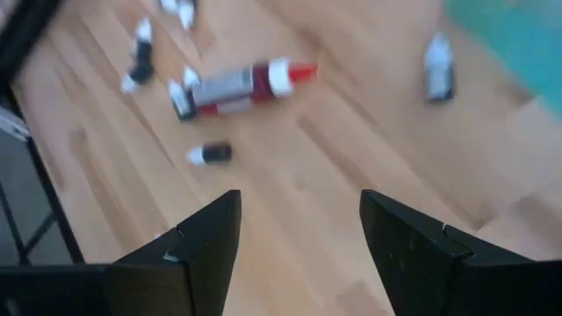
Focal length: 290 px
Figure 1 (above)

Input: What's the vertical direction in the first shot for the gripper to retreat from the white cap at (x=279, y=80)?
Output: down
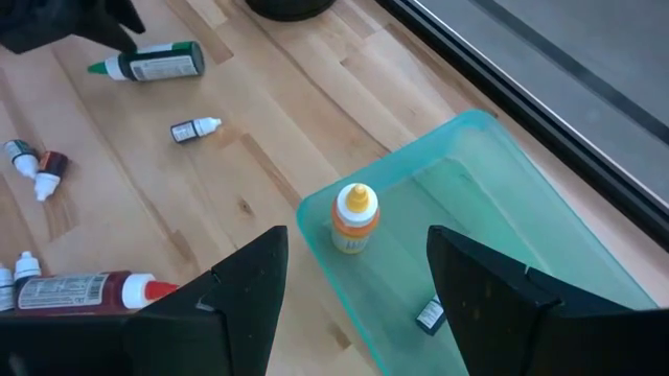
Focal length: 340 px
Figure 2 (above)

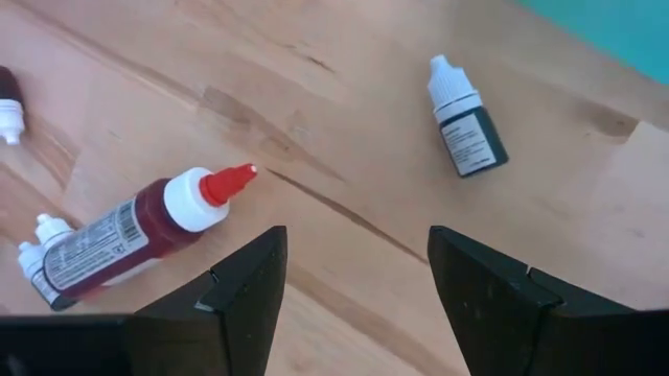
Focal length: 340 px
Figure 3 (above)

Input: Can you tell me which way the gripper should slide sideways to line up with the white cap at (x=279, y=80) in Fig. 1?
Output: left
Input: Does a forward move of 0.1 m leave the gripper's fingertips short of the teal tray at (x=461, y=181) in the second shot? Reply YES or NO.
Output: YES
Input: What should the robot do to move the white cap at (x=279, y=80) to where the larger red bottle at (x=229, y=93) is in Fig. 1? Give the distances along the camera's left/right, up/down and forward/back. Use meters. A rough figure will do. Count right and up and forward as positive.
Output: (-0.04, -0.01, 0.01)
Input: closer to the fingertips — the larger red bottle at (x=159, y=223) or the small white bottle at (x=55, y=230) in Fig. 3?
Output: larger red bottle
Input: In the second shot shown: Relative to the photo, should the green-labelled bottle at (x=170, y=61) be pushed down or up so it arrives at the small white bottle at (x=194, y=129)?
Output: down
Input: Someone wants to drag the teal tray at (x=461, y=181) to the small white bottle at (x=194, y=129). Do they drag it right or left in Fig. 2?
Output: left
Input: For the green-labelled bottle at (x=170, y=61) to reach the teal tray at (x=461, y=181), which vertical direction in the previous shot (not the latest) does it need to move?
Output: down
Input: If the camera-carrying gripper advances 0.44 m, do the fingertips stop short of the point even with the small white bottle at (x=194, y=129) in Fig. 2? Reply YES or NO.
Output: NO
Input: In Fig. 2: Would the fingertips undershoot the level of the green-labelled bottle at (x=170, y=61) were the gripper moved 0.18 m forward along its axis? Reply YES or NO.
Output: YES
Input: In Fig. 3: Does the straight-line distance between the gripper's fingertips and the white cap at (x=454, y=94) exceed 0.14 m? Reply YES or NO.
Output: NO
